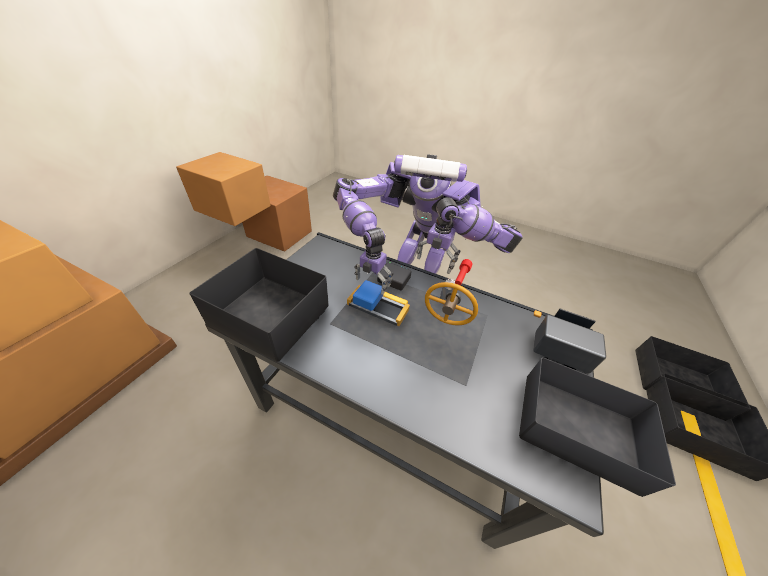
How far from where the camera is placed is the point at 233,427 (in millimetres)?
1660

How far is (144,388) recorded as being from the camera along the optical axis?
70.28 inches

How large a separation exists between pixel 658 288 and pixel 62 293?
4530mm

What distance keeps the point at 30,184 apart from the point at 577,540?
349.7cm

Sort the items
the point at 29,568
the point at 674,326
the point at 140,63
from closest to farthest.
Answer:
1. the point at 29,568
2. the point at 140,63
3. the point at 674,326

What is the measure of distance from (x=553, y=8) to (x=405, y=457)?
3.663m

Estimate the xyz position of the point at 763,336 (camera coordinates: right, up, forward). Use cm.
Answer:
(288.4, -36.9, 220.4)

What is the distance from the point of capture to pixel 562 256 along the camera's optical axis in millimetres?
3176

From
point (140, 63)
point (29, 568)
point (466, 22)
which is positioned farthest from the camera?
point (466, 22)

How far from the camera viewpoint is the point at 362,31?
316.6 cm

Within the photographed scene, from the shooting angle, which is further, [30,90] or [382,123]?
[382,123]

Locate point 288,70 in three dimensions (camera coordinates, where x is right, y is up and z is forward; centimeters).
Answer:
(-98.7, 224.8, 299.8)

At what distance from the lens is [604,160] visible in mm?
2909

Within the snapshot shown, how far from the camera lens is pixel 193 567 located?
4.073ft

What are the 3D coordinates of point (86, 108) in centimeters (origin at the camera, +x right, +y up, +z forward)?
(-181.5, 109.5, 176.9)

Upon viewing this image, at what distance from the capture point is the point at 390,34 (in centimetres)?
307.0

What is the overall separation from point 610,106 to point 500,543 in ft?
11.426

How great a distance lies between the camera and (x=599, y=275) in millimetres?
2972

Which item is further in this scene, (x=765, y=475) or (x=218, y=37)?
(x=218, y=37)

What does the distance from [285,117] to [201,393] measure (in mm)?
2878

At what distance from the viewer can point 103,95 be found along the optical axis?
1.817 metres

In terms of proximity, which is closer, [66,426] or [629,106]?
[66,426]

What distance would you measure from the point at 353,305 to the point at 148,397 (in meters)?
1.482
